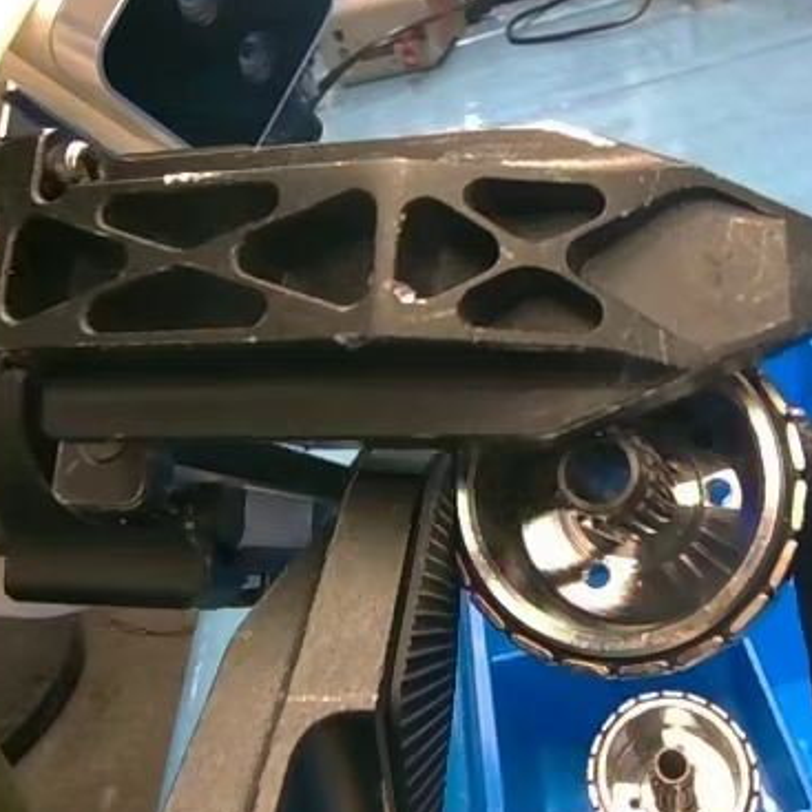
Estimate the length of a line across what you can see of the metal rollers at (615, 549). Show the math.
Real size: about 3.2 cm
Endpoints: (474, 590), (805, 495)
Size in pixels = sqrt((805 - 474)^2 + (590 - 495)^2) = 344 px
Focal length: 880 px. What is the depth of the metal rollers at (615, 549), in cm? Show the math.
Depth = focal length * real size / size in pixels = 880 * 3.2 / 344 = 8.2 cm
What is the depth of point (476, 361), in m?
0.076
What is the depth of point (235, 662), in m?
0.063
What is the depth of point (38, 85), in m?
0.111
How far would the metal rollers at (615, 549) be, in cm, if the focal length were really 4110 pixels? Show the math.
Depth = focal length * real size / size in pixels = 4110 * 3.2 / 344 = 38.2 cm
